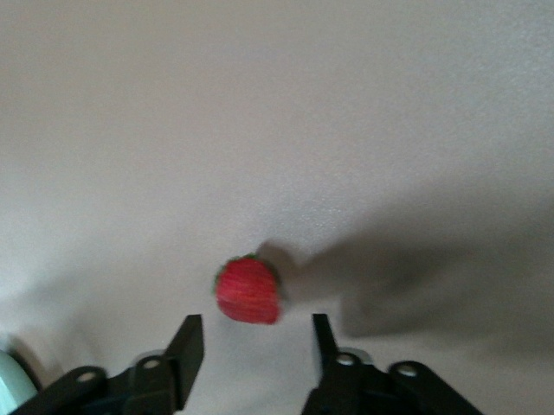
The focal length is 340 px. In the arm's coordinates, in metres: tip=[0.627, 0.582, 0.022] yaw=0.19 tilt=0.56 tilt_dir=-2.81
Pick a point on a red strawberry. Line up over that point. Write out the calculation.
Red strawberry: at (247, 296)
Spot straight below the gripper: (265, 324)
Error right in the picture ≈ -0.007 m
Error up in the picture ≈ 0.015 m
Picture right, in the arm's axes = (cos(yaw), sin(yaw)) = (cos(0.19), sin(0.19)) = (0.982, 0.189)
Picture up, in the arm's axes = (-sin(yaw), cos(yaw)) = (-0.189, 0.982)
Move = error right · picture right + error up · picture up = -0.007 · (0.982, 0.189) + 0.015 · (-0.189, 0.982) = (-0.010, 0.013) m
New position = tip + move = (0.627, 0.582) + (-0.010, 0.013) = (0.617, 0.595) m
Distance to move = √((-0.010)² + 0.013²) = 0.016 m
Lined up before moving (within 0.02 m)? 0.016 < 0.02, so yes
